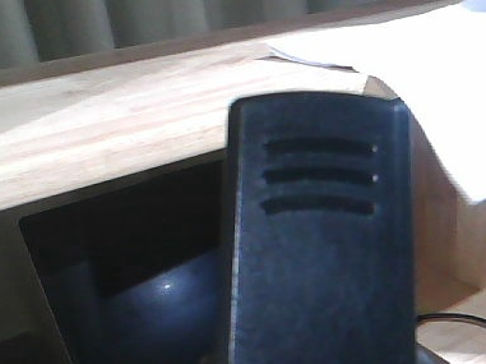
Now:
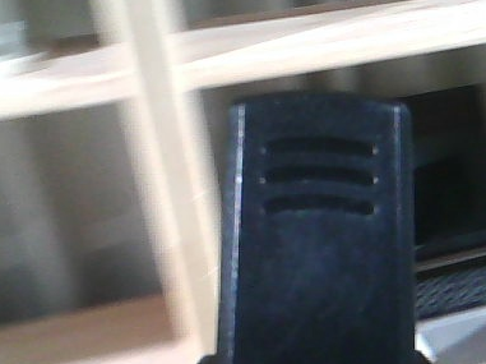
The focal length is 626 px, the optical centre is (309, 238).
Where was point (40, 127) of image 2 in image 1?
out of view
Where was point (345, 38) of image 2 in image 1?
[123, 124]
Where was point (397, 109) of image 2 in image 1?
moved
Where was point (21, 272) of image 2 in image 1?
out of view
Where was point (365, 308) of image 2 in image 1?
moved
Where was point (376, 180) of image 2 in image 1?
moved
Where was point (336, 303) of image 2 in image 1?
moved
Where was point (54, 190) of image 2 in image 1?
out of view
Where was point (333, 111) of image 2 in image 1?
moved
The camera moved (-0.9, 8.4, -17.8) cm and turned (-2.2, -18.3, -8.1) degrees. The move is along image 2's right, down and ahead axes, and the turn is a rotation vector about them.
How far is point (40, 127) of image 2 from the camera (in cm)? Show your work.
Match in image 1: out of view, so can't triangulate
Estimated depth ≈ 76.7 cm
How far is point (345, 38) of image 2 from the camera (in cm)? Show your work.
Match in image 1: (123, 124)
Lens distortion: small
With the camera's turn undone = (123, 124) rotated by (2.2, 18.3, 8.1) degrees = (346, 93)
Shift in y = 93 − 38 = 55 px
Pixels from centre = 93 − 238 = -145 px
Depth = (focal length × move down − pixels from centre × move ahead) / shift = (626 × 8.4 − (-145) × (-17.8)) / 55 = (5258.4 − 2581) / 55 = 2677.4 / 55 = 48.7 cm
